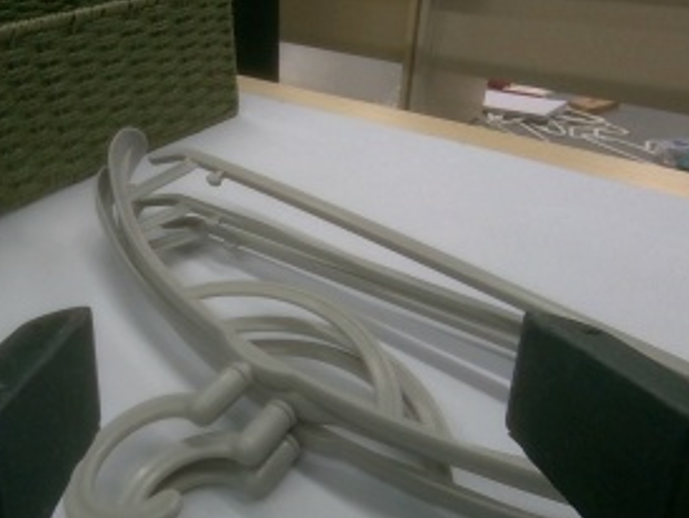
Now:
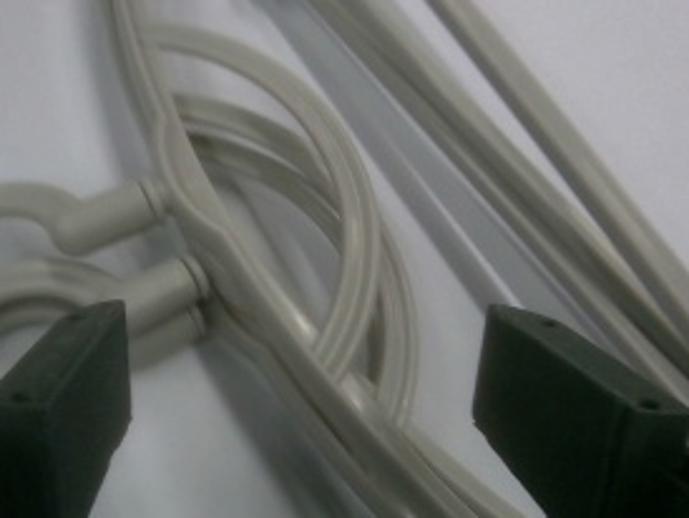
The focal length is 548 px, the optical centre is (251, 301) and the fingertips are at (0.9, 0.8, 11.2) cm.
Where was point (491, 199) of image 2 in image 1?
[446, 321]
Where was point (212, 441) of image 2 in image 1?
out of view
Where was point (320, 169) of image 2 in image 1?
[328, 334]
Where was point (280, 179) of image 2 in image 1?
[303, 349]
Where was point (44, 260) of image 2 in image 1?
[182, 439]
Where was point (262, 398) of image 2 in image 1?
[355, 481]
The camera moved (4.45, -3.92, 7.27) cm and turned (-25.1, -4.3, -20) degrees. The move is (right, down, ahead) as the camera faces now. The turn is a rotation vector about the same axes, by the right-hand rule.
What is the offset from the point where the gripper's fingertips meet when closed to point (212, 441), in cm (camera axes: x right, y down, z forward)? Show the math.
Match in image 1: out of view, so can't triangulate
Estimated depth ≈ 14.6 cm
Right of the camera = (x - centre x) · depth / focal length = (212 - 251) · 14.6 / 548 = -1.0 cm
Down from the camera = (y - centre y) · depth / focal length = (441 - 301) · 14.6 / 548 = 3.7 cm
From the fingertips = (right, down, depth) - fingertips = (-1.0, 3.7, 14.6) - (0.9, 0.8, 11.2) = (-1.9, 2.9, 3.4) cm
Would the fingertips close on that exact spot? no
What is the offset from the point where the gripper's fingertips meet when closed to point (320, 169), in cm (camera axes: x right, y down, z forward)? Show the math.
Match in image 1: (328, 334)
Lens distortion: small
Without the rotation = (328, 334) rotated by (25.1, 4.3, 20) degrees = (403, 123)
Parallax in x = 403 - 320 = 83 px
Pixels from centre = 403 - 251 = 152 px
Depth = (focal length · move right - pixels from centre · move ahead) / parallax = (548 · 4.45 - 152 · 7.27) / 83 = (2438.6 - 1105.04) / 83 = 1333.56 / 83 = 16.1 cm
Right of the camera = (x - centre x) · depth / focal length = (320 - 251) · 16.1 / 548 = 2.0 cm
Down from the camera = (y - centre y) · depth / focal length = (169 - 301) · 16.1 / 548 = -3.9 cm
From the fingertips = (right, down, depth) - fingertips = (2.0, -3.9, 16.1) - (0.9, 0.8, 11.2) = (1.1, -4.7, 4.9) cm
Would the fingertips close on that exact spot? no
